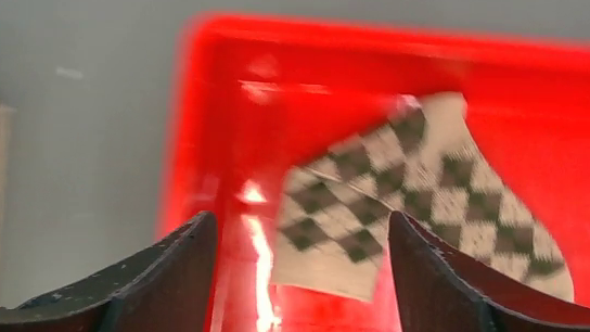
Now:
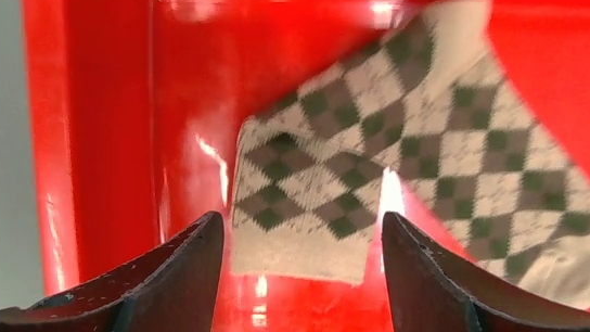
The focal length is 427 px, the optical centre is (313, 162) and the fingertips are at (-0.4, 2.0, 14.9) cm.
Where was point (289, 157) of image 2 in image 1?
[321, 197]
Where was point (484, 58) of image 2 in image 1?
[463, 137]
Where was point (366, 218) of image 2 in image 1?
[376, 247]
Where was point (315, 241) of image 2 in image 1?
[336, 263]
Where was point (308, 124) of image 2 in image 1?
[336, 174]
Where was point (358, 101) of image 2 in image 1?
[373, 161]
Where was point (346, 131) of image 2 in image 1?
[364, 182]
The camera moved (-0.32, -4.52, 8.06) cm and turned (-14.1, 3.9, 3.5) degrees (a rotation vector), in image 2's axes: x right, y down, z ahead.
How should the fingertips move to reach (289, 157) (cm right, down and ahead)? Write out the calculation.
Same point in image 1: (321, 197)
Lens distortion: small
With the camera's turn undone = (321, 197) rotated by (14.1, -3.9, -3.5) degrees = (291, 92)
Shift in y = 92 - 157 = -65 px
Pixels from centre = 92 - 162 = -70 px
Depth = (focal length * move down - pixels from centre * move ahead) / shift = (427 * (-4.52) - (-70) * 8.06) / (-65) = (-1930.04 - (-564.2)) / (-65) = -1365.84 / (-65) = 21.0 cm
Right of the camera = (x - centre x) * depth / focal length = (289 - 313) * 21.0 / 427 = -1.2 cm
Down from the camera = (y - centre y) * depth / focal length = (157 - 162) * 21.0 / 427 = -0.2 cm
From the fingertips = (right, down, depth) - fingertips = (-1.2, -0.2, 21.0) - (-0.4, 2.0, 14.9) = (-0.8, -2.2, 6.1) cm
Between the fingers? no
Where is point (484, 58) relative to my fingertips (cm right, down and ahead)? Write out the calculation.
Same point in image 1: (463, 137)
Lens distortion: small
With the camera's turn undone = (463, 137) rotated by (14.1, -3.9, -3.5) degrees = (432, 21)
Shift in x = 432 - 484 = -52 px
Pixels from centre = 432 - 313 = 119 px
Depth = (focal length * move right - pixels from centre * move ahead) / shift = (427 * (-0.32) - 119 * 8.06) / (-52) = (-136.64 - 959.14) / (-52) = -1095.78 / (-52) = 21.1 cm
Right of the camera = (x - centre x) * depth / focal length = (484 - 313) * 21.1 / 427 = 8.4 cm
Down from the camera = (y - centre y) * depth / focal length = (58 - 162) * 21.1 / 427 = -5.1 cm
From the fingertips = (right, down, depth) - fingertips = (8.4, -5.1, 21.1) - (-0.4, 2.0, 14.9) = (8.8, -7.1, 6.2) cm
Between the fingers? no
